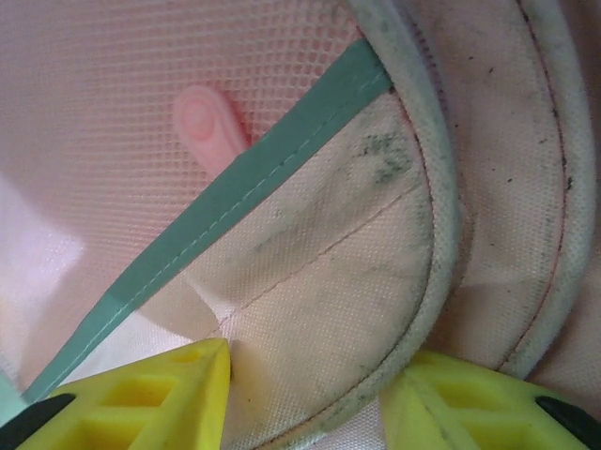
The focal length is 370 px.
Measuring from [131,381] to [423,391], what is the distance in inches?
2.16

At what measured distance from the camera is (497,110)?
66 millimetres

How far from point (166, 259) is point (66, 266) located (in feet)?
0.162

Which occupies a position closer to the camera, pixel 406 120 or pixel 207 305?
pixel 406 120

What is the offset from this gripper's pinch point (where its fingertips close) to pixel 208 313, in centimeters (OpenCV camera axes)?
(-2.4, -1.1, 0.0)

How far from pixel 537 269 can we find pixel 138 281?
0.096m

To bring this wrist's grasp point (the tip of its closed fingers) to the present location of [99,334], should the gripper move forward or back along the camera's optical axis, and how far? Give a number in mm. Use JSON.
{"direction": "forward", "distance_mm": 24}

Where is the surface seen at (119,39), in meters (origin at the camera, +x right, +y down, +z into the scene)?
(-0.042, -0.044, 0.087)

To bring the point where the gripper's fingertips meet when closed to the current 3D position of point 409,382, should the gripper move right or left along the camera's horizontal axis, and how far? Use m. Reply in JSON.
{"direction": "right", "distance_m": 0.020}

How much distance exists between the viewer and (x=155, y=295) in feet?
0.333

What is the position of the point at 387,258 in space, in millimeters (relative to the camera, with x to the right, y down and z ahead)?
(17, 7, 71)

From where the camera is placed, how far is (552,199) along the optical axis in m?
0.064

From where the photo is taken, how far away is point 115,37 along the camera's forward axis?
8.7 cm

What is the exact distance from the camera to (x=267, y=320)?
0.278 ft

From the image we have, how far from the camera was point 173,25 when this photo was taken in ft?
0.265

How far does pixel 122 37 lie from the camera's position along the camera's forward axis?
87 millimetres

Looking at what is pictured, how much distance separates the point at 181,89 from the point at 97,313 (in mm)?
77

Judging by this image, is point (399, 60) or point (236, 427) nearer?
point (399, 60)

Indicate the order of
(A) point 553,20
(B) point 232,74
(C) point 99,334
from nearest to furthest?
(A) point 553,20 < (B) point 232,74 < (C) point 99,334

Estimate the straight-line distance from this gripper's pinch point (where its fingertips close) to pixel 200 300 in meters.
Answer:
0.030

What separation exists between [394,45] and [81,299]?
119 mm

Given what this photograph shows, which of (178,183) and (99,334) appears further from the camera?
(99,334)

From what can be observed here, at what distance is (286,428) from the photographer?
0.263 ft

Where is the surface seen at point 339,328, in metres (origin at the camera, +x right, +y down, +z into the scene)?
(0.009, 0.022, 0.077)

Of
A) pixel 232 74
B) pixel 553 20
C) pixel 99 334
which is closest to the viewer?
pixel 553 20

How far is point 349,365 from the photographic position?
7.6 cm
